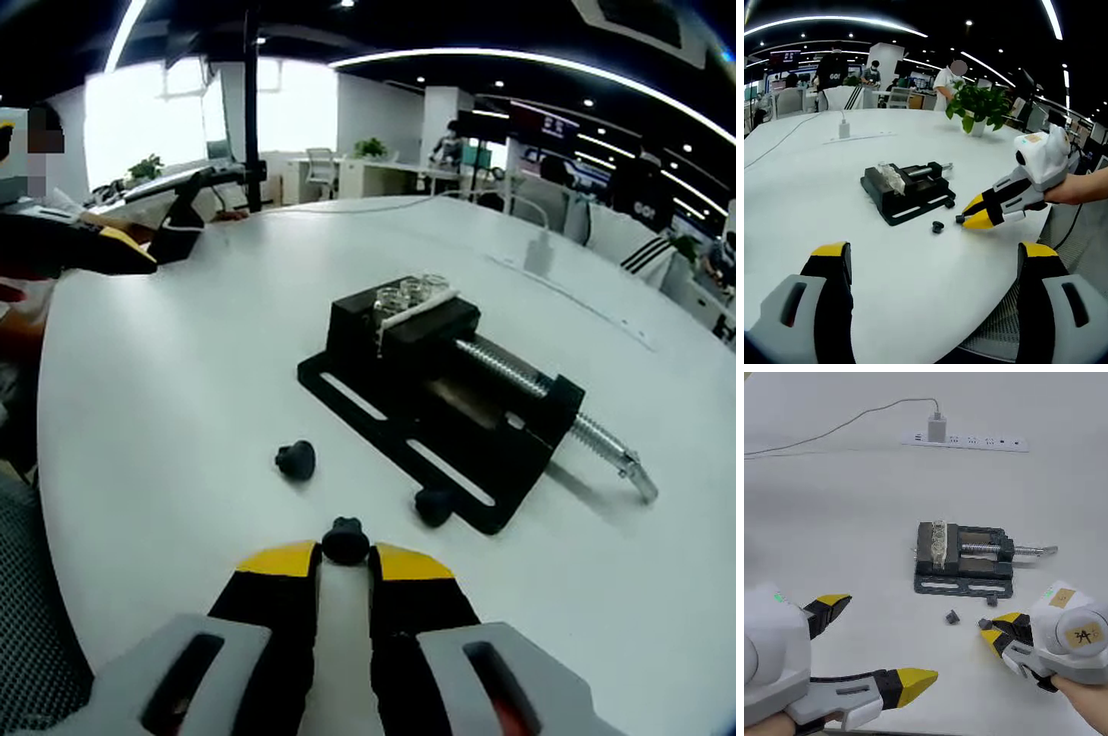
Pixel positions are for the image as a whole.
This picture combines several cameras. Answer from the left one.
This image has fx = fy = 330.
[INFO] more remote of the vials at (408, 296) and the vise at (476, 416): the vials
[INFO] measured depth of pixel (428, 140): 410.0 centimeters
[INFO] distant one of pixel (184, 504), pixel (297, 198): pixel (297, 198)
